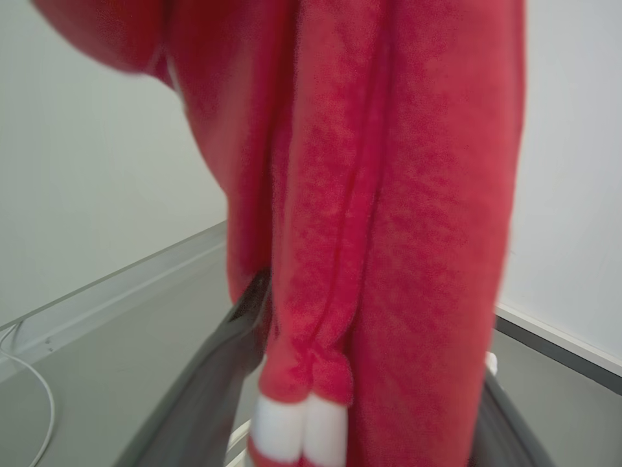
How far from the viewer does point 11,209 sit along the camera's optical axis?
54.3 cm

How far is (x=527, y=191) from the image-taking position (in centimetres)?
50.7

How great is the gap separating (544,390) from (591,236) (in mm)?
285

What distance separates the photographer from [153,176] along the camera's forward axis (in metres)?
0.688

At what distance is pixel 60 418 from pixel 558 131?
0.893m

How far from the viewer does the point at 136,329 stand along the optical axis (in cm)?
67.4

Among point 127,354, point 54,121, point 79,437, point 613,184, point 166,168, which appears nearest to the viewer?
point 613,184

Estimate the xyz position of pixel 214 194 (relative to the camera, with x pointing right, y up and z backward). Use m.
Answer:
(-0.229, 0.091, -0.798)

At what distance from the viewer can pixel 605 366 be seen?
49.9 cm

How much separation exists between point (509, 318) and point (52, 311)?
2.986 ft

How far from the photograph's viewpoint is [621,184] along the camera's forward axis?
15.88 inches

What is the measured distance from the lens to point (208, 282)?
0.784 m

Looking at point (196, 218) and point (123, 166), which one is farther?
point (196, 218)

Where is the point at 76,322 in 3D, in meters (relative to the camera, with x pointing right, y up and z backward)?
(-0.470, -0.180, -0.660)

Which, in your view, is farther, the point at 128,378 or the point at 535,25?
the point at 128,378

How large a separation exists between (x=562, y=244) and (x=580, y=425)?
30.3cm

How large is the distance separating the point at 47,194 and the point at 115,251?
157 mm

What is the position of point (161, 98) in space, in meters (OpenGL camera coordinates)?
(-0.285, 0.256, -0.652)

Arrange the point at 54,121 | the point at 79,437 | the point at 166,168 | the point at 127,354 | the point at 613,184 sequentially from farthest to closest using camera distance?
the point at 166,168, the point at 127,354, the point at 54,121, the point at 79,437, the point at 613,184

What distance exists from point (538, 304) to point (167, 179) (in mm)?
801

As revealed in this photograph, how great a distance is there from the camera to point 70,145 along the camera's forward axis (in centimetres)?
57.4

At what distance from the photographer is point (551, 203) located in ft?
1.590

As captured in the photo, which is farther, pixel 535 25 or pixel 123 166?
pixel 123 166
